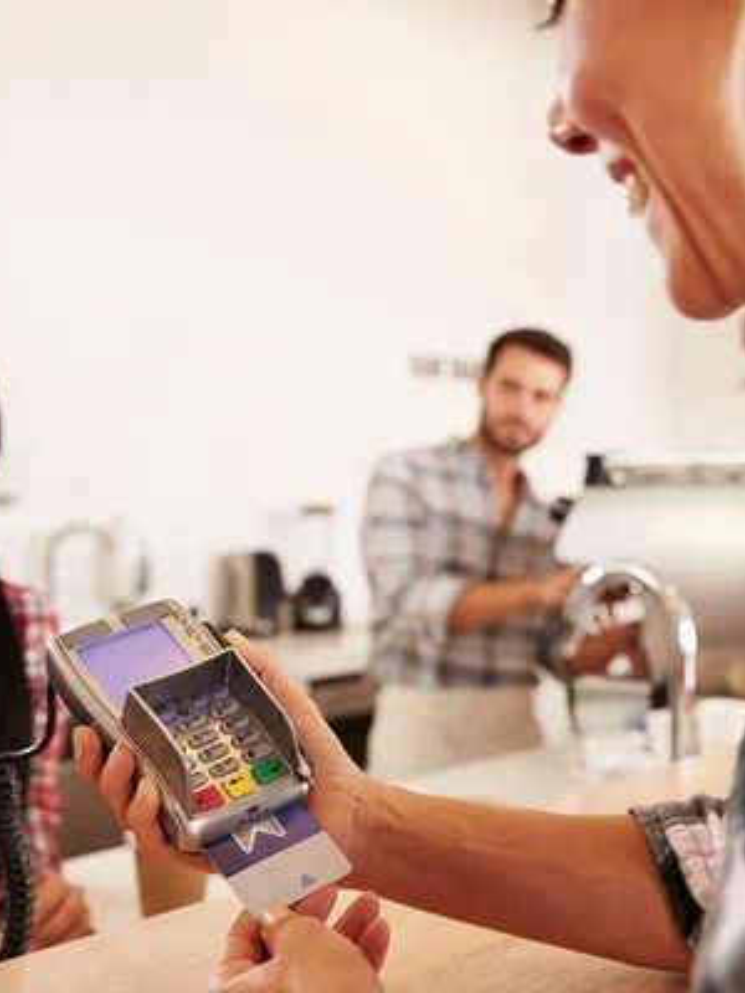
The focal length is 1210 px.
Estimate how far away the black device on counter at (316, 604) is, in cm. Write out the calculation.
Endpoints: (316, 570), (316, 631)
Actual size ~ 20.6 cm
Apparent size = 631 - 570 = 61 px
Distance from the camera = focal length * actual size / apparent size = 1210 * 20.6 / 61 = 408.6 cm
